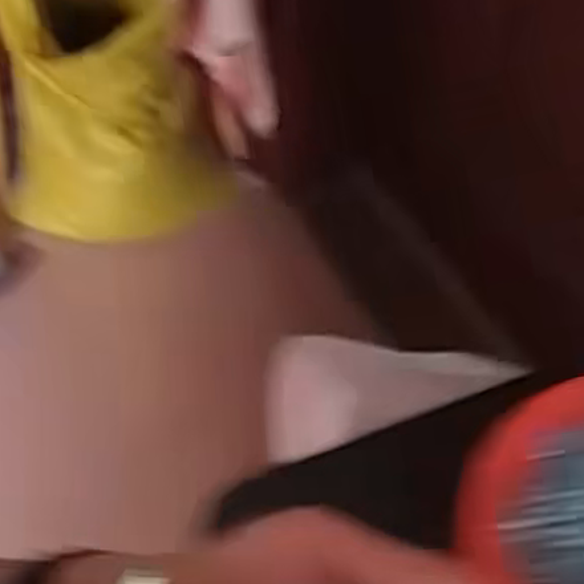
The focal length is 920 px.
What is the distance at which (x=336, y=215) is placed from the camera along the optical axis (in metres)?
1.675

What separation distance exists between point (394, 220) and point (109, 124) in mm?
580

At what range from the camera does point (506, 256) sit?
5.364 feet

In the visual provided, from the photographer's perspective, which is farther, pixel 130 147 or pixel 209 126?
pixel 209 126

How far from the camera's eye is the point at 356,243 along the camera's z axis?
1.703 metres

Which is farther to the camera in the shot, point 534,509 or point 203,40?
point 203,40

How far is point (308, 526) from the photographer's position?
1.099ft

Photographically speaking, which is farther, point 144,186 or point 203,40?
point 144,186

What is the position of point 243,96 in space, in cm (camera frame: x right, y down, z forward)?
(-8.0, -32.0, 151.4)

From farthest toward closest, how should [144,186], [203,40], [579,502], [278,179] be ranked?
[278,179] → [144,186] → [203,40] → [579,502]

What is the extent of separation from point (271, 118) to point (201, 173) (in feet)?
0.554

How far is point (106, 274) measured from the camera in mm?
1544

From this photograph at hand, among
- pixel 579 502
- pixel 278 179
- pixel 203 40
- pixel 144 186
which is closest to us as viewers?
pixel 579 502

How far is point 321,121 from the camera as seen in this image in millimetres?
1553

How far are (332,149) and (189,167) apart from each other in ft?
0.886

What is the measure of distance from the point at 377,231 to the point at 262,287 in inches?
10.69

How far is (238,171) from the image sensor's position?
64.13 inches

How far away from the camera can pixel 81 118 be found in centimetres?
131.4

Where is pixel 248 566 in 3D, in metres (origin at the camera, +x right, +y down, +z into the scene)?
(-0.016, 0.098, 0.331)

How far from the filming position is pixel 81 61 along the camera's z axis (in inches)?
47.75

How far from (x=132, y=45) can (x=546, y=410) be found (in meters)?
0.873

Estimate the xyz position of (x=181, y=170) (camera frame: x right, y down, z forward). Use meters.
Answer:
(-0.175, -0.192, 1.452)

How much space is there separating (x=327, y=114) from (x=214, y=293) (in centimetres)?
35.1
